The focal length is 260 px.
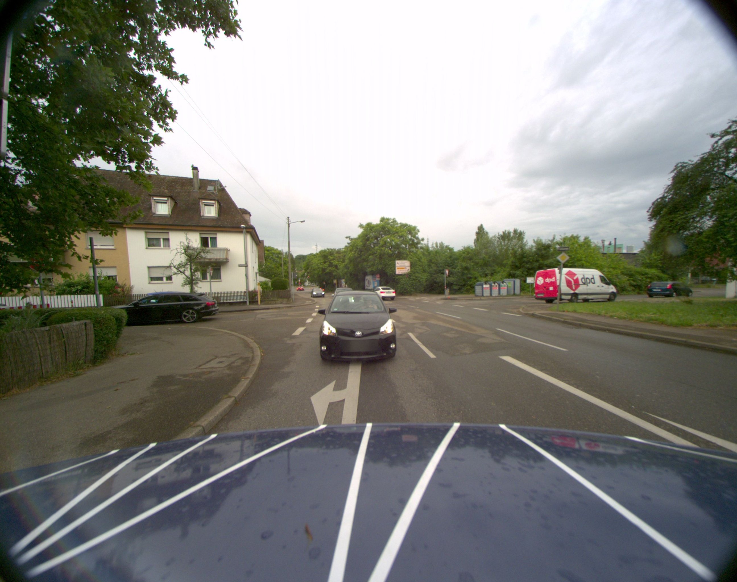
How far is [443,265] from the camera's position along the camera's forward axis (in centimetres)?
4227

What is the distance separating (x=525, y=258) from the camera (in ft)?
111

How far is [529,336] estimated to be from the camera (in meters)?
8.46

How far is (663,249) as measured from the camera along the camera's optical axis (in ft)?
38.3

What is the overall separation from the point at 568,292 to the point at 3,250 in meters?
25.6

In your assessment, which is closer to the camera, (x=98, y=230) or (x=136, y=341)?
(x=98, y=230)

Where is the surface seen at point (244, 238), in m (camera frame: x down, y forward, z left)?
(-5.02, 23.57, 11.46)

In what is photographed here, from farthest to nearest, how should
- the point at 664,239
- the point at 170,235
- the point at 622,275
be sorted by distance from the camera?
the point at 622,275
the point at 170,235
the point at 664,239

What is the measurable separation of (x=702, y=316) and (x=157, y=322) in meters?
21.4

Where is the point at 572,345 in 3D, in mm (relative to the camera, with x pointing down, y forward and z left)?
(1439, 7195, -5636)

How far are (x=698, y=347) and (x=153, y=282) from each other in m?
30.5

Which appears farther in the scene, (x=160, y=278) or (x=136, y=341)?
(x=160, y=278)

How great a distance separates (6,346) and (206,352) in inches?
126

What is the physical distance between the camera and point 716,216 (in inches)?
369

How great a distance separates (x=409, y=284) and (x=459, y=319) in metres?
21.0

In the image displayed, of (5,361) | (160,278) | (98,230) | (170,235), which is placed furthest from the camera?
(160,278)

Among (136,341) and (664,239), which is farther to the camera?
(664,239)

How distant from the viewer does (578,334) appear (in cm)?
875

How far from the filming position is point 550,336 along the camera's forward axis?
8435 millimetres

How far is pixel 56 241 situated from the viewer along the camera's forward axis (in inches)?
227

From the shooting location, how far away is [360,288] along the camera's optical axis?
52.7 m

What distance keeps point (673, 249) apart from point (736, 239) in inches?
126

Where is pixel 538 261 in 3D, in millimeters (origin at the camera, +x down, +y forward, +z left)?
(-4034, 32733, -21263)
